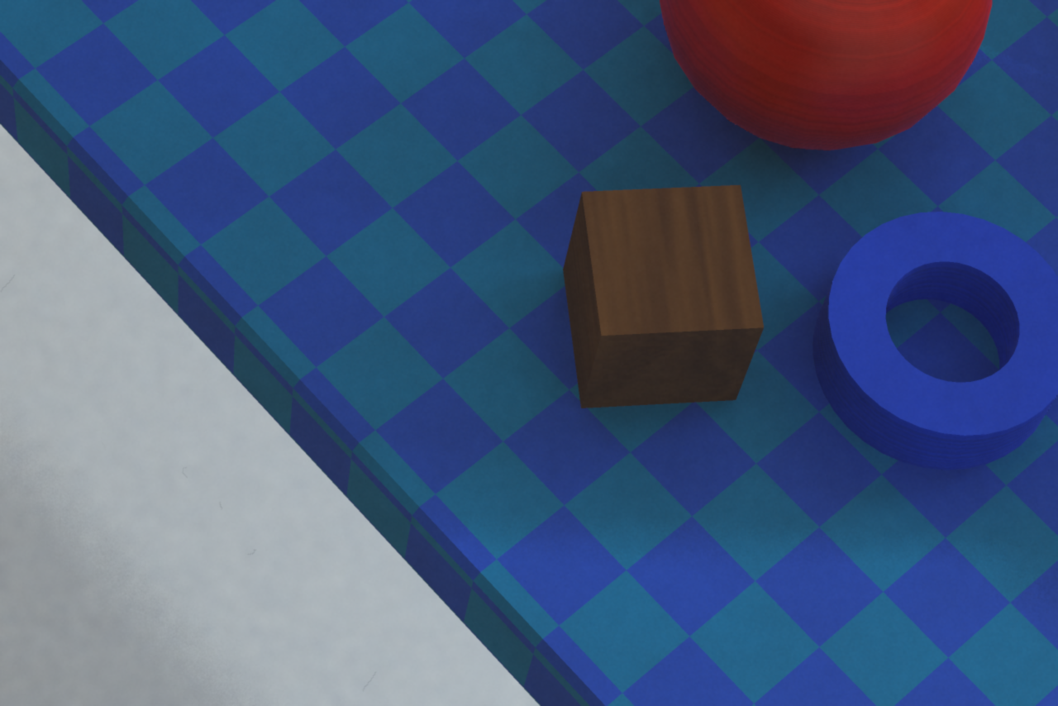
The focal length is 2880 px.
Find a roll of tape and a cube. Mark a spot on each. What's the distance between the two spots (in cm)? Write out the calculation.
Roll of tape: at (917, 399), depth ≈ 66.4 cm
Cube: at (661, 296), depth ≈ 64.8 cm
Difference in the image plane ≈ 6.4 cm
Depth difference = 66.4 - 64.8 = 1.6 cm
Straight-line distance = √(difference in the image plane² + depth difference²) = √(6.4² + 1.6²) = 6.6 cm
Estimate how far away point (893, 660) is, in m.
0.654
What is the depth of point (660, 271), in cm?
65.1
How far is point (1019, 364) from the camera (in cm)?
67.1
